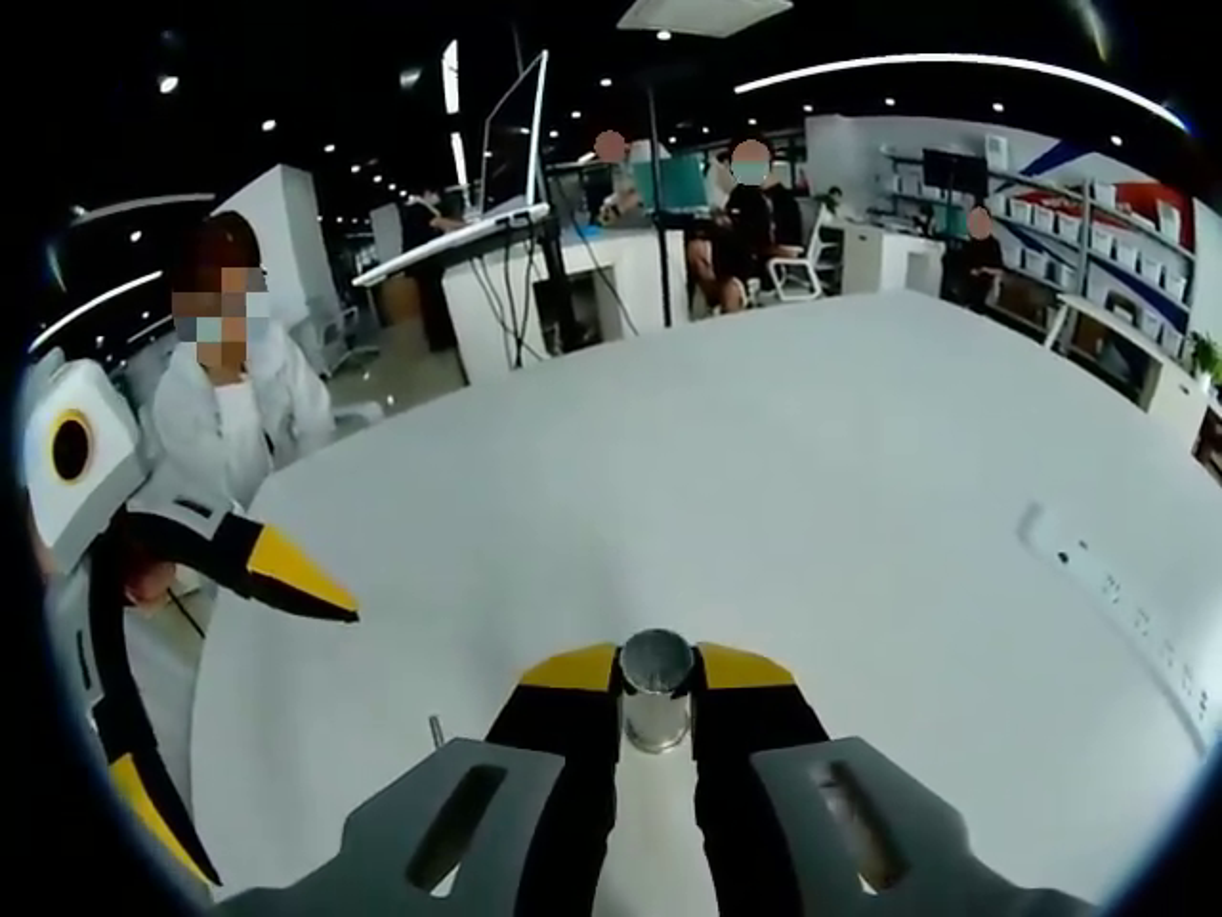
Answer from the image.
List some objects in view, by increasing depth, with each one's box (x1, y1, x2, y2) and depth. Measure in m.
computer monitor: [479, 50, 550, 214]; 0.440 m
white chair: [332, 401, 386, 426]; 0.786 m
computer monitor: [632, 155, 708, 212]; 1.332 m
white desk: [443, 229, 689, 384]; 1.772 m
white desk: [840, 222, 945, 296]; 2.443 m
white chair: [768, 206, 840, 302]; 2.895 m
white chair: [319, 298, 380, 378]; 3.102 m

